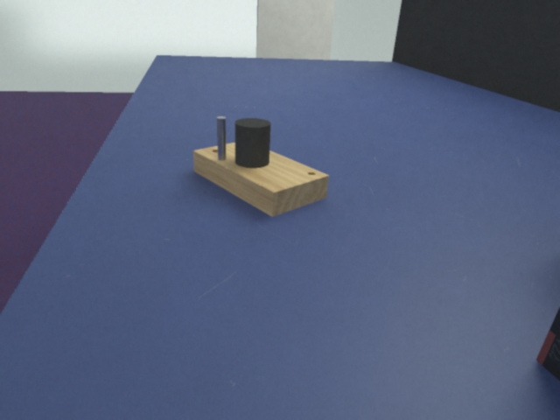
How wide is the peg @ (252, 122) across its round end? Around 3.5 cm
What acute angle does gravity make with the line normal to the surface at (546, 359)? Around 90°
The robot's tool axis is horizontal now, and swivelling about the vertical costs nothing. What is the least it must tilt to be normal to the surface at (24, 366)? Around 90°
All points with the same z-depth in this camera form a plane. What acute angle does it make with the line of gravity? Around 27°
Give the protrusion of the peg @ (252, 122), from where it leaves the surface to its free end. Around 4.1 cm
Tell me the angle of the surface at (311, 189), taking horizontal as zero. Around 90°
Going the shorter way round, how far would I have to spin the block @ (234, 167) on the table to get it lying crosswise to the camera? Around 49°
